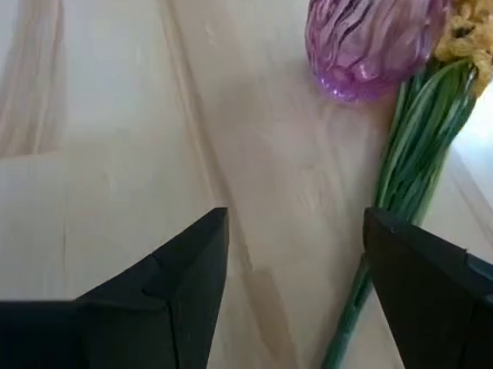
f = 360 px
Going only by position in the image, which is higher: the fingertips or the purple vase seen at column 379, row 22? The purple vase seen at column 379, row 22 is higher in the image.
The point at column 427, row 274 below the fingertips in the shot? Yes.
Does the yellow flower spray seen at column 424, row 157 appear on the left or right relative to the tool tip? Confirmed: right.
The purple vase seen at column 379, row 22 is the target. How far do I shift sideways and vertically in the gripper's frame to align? It's 3.3 cm right and 5.8 cm up.
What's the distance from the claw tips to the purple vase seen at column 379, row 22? That's about 9.1 cm.
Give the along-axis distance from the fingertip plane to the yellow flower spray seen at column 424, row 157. Roughly 5.8 cm ahead of the tips.
